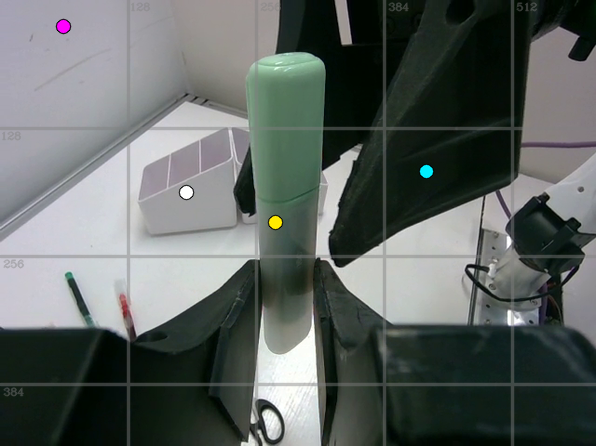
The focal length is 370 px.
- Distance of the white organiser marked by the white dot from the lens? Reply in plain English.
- I'd estimate 52.8 cm.
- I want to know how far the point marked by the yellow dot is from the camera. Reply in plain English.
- About 11.6 cm from the camera.
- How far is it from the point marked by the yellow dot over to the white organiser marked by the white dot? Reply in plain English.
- I'd say 44.4 cm.
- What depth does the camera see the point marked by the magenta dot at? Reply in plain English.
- Close to 61.1 cm.
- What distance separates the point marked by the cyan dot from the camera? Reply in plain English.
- Depth: 11.7 cm.
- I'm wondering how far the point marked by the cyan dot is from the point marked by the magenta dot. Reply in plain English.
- Roughly 73.9 cm in a straight line.
